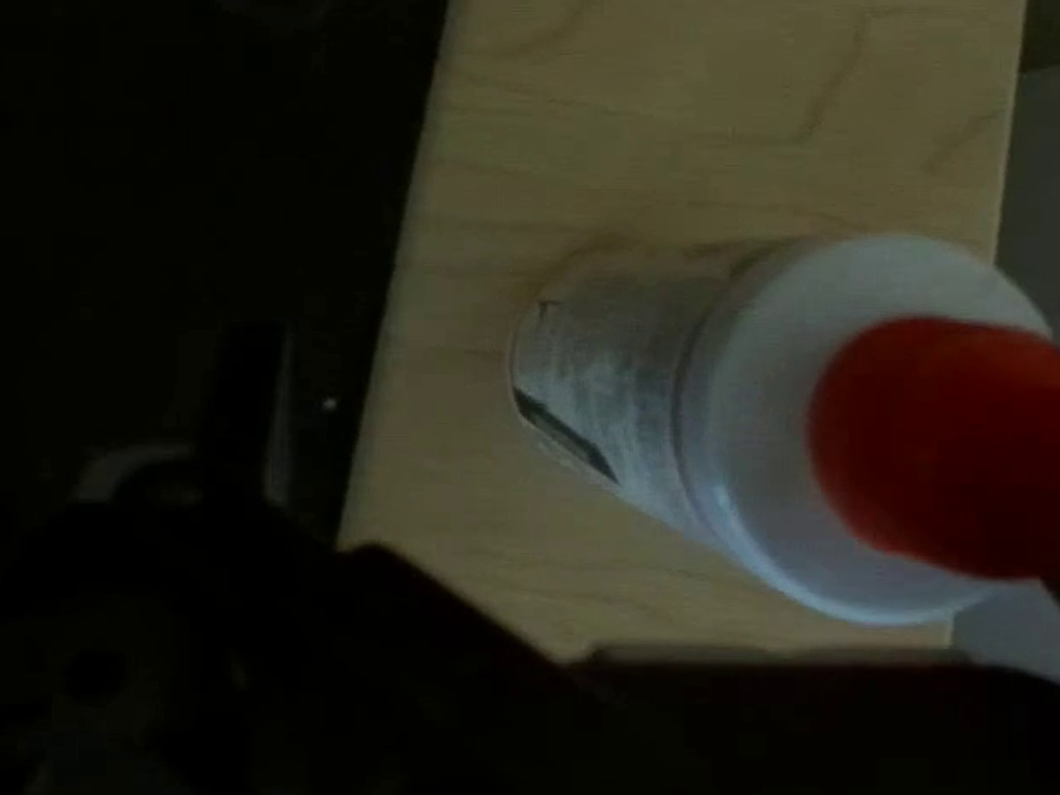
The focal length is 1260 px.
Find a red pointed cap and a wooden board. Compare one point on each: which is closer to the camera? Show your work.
Red pointed cap: pixel (1000, 474), depth: about 10.7 cm
Wooden board: pixel (732, 28), depth: about 23.3 cm
Depths: 10.7 < 23.3
Closer: red pointed cap
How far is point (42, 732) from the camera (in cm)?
11.2
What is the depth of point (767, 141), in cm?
23.4
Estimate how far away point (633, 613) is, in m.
0.23
